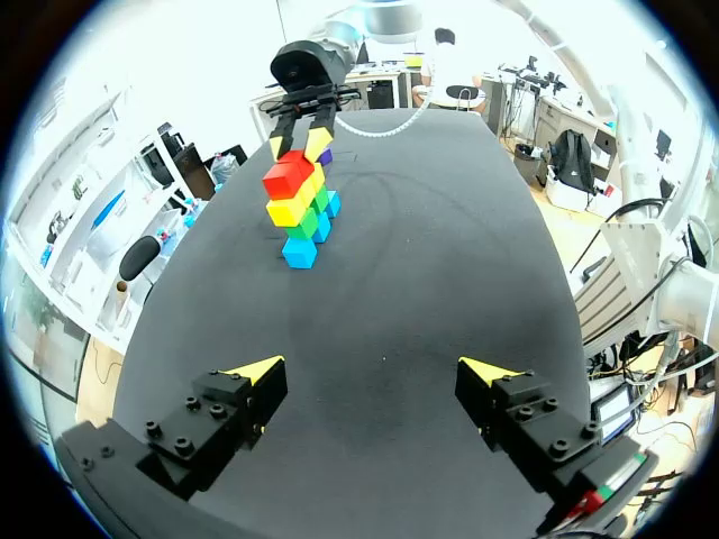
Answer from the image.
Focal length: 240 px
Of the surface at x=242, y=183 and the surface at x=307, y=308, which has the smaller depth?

That would be the surface at x=307, y=308.

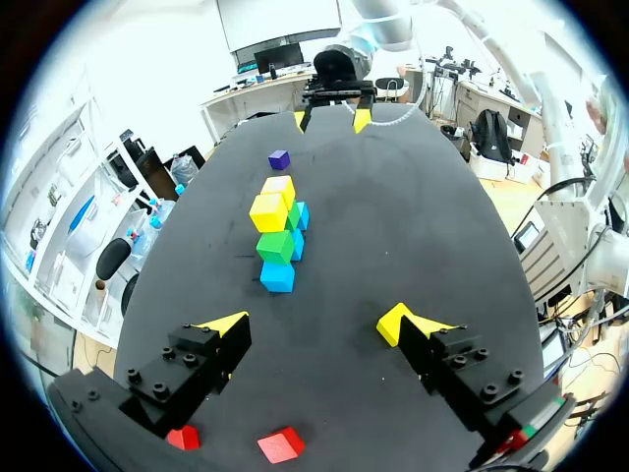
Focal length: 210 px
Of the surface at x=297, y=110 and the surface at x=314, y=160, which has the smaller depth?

That would be the surface at x=297, y=110.

